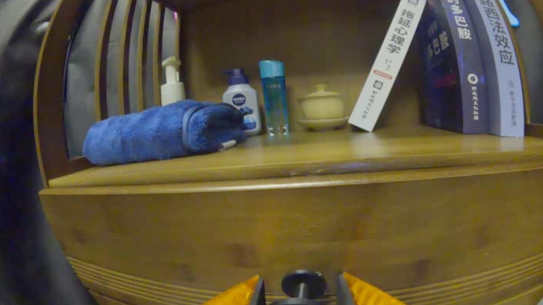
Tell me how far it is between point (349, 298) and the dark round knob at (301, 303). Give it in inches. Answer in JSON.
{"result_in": 0.9}

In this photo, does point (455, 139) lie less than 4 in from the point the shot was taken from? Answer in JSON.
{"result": false}

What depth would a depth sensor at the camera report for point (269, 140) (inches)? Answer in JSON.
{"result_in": 12.5}

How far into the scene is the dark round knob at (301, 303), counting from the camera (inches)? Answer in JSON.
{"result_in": 3.8}

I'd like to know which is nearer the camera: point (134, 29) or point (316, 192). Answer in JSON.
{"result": "point (316, 192)"}

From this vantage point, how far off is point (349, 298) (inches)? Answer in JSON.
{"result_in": 3.8}

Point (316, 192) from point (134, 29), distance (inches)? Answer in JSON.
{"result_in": 17.4}

